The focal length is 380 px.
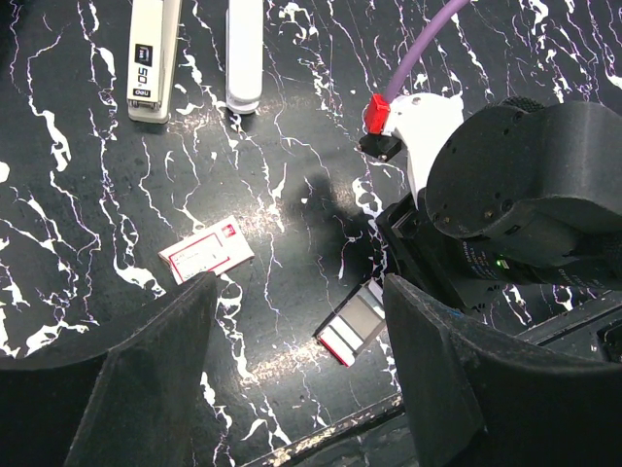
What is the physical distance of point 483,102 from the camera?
0.422 m

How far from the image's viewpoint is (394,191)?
0.379 meters

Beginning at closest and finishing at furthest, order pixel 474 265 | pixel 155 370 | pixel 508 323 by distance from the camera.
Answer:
pixel 155 370 → pixel 474 265 → pixel 508 323

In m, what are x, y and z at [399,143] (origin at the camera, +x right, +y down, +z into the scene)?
(0.062, -0.060, 0.246)

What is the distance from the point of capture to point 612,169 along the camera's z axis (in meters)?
0.129

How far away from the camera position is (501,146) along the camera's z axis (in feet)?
0.485

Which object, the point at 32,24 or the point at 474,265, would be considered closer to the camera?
the point at 474,265

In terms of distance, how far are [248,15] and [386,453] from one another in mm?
400

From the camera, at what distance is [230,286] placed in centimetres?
32.7

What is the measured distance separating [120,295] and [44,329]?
0.194ft

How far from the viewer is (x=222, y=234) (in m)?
0.319

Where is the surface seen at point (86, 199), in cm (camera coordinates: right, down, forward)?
(-17.8, -3.0, 30.8)

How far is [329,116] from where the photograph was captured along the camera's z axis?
373 millimetres

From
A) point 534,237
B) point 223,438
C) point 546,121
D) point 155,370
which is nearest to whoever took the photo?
point 155,370

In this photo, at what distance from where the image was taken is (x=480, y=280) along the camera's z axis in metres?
0.267

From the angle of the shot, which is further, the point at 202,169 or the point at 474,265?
the point at 202,169

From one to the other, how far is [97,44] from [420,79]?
0.314m

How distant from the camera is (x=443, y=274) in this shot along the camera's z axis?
0.257 meters

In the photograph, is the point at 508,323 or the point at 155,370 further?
the point at 508,323

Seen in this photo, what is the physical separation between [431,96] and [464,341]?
0.210 meters

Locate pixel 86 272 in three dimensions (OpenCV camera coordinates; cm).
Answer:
(-17.3, 2.9, 30.1)

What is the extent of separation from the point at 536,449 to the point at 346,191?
317 millimetres

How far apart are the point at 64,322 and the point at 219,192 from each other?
159 millimetres
